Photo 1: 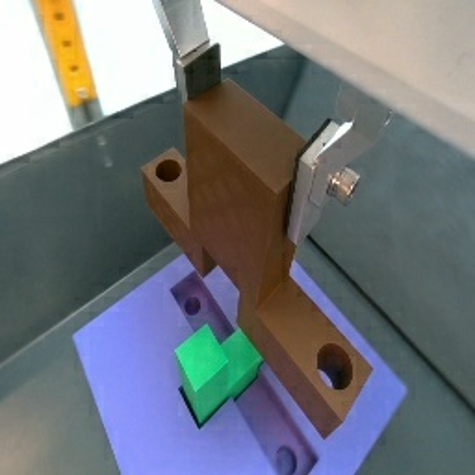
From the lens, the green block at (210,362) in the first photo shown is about 21.9 centimeters away.
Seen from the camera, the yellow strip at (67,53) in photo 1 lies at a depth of 30.4 centimeters.
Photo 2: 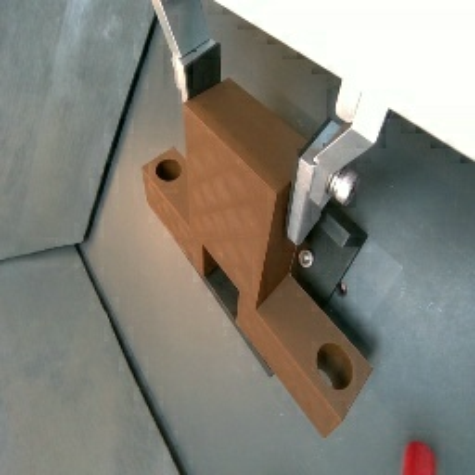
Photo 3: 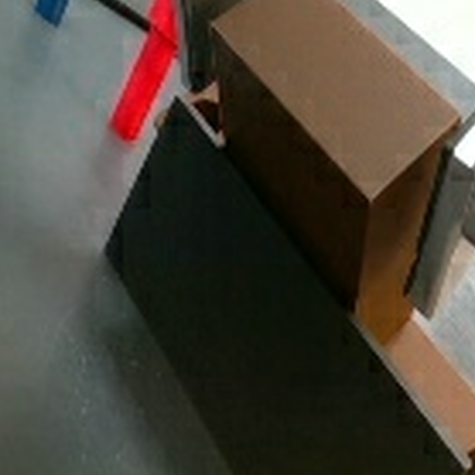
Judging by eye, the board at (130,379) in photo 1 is 26.3 centimeters from the camera.
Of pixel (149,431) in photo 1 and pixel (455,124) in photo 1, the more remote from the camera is pixel (149,431) in photo 1.
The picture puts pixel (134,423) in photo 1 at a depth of 24.4 centimeters.
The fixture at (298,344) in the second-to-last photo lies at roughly 15.8 centimeters from the camera.
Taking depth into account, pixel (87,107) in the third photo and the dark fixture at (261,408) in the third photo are 17.2 centimeters apart.
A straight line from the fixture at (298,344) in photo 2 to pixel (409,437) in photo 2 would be 8.6 centimeters long.
